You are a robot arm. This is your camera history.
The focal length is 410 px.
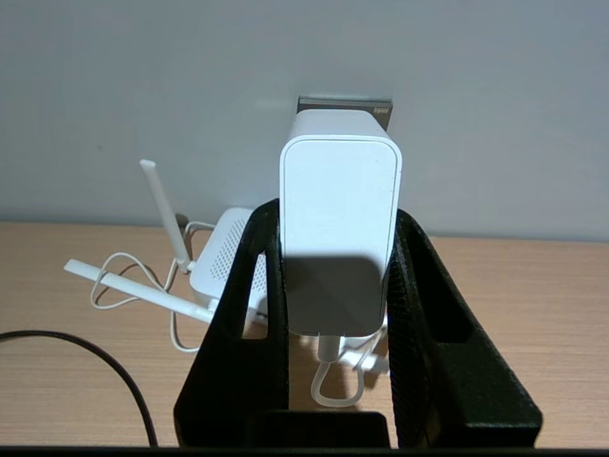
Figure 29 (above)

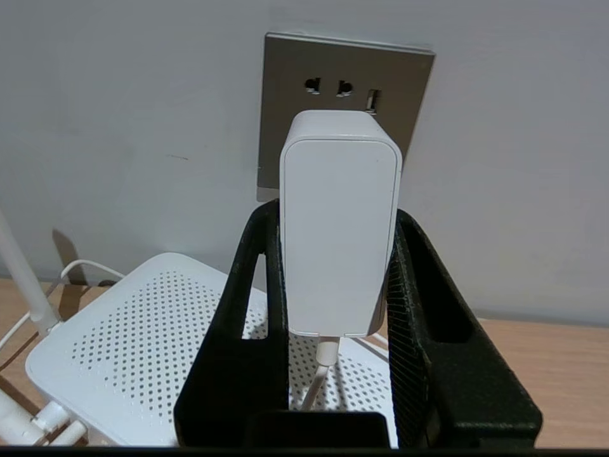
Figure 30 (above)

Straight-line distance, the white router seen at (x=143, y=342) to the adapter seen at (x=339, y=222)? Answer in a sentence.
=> The real-world distance between the white router seen at (x=143, y=342) and the adapter seen at (x=339, y=222) is approximately 0.168 m.
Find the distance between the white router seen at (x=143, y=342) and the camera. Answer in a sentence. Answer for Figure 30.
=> From the lens, the white router seen at (x=143, y=342) is about 0.223 m away.
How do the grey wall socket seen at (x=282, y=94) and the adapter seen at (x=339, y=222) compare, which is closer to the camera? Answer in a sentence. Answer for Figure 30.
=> Measured from the camera, the closer of the grey wall socket seen at (x=282, y=94) and the adapter seen at (x=339, y=222) is the adapter.
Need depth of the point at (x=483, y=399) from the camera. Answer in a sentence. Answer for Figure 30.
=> The distance from the camera to the point at (x=483, y=399) comes out to 0.066 m.
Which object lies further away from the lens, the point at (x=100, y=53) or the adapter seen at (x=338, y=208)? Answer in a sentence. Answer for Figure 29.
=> Of the two, the point at (x=100, y=53) and the adapter seen at (x=338, y=208), the farther is the point at (x=100, y=53).
